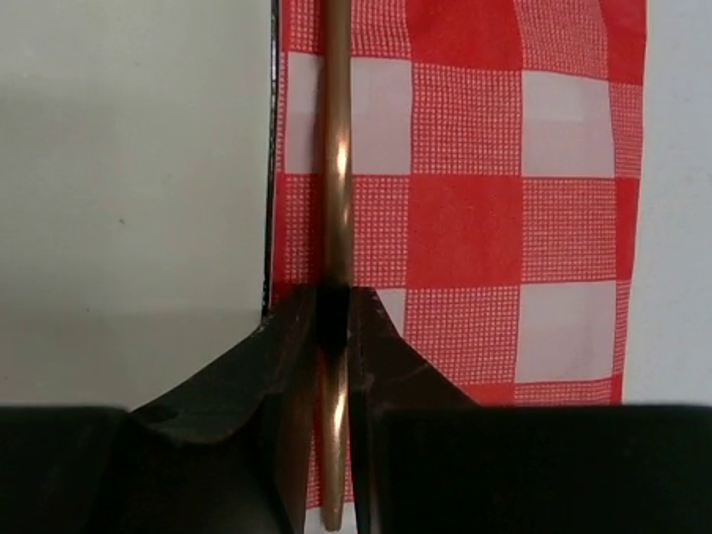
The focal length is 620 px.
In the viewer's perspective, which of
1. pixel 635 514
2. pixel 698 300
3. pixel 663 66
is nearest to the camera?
pixel 635 514

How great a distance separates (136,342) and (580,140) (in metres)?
0.129

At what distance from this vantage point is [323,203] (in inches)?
5.75

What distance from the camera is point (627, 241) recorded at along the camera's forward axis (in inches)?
7.10

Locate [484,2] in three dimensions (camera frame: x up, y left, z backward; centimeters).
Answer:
(6.9, -3.3, -15.5)

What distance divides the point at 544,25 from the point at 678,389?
6.21 inches

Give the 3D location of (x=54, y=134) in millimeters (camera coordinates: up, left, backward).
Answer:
(29, 65, -133)

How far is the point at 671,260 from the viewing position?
0.741ft

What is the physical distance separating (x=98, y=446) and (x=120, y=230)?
12.0 cm

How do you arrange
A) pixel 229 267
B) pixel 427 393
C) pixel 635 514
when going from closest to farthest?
1. pixel 635 514
2. pixel 427 393
3. pixel 229 267

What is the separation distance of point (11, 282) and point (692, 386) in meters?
0.240

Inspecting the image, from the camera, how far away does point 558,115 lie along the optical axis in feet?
0.546

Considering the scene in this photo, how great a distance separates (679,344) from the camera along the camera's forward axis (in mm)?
237

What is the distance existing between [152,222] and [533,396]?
11.3cm

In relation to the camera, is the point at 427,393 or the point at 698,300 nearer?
the point at 427,393

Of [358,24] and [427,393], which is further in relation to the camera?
[358,24]

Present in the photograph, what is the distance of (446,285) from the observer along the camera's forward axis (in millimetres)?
163

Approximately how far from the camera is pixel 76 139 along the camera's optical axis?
0.135 metres

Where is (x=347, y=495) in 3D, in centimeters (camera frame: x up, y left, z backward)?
(-5.9, 0.2, -16.3)

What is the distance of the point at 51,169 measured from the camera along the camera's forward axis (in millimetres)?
134

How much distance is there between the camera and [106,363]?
0.487 feet

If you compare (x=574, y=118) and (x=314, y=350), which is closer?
(x=314, y=350)

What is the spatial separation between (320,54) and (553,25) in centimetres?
6.8
